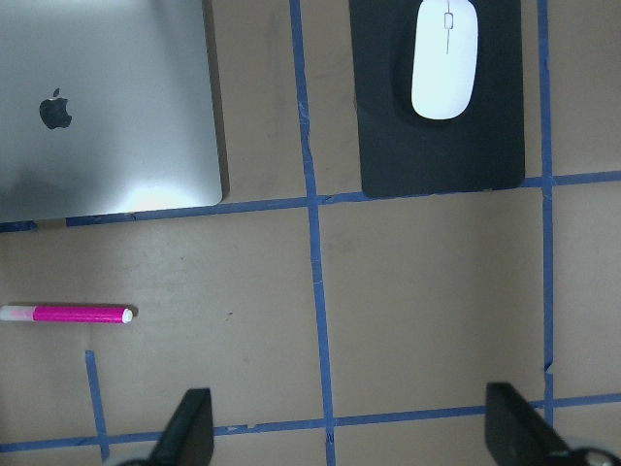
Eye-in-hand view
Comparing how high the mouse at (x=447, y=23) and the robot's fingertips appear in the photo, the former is higher.
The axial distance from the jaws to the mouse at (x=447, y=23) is 28.1 cm.
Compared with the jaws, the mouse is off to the right.
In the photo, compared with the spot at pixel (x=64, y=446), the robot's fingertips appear higher.
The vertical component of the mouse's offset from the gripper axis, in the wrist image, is 22.1 cm up.
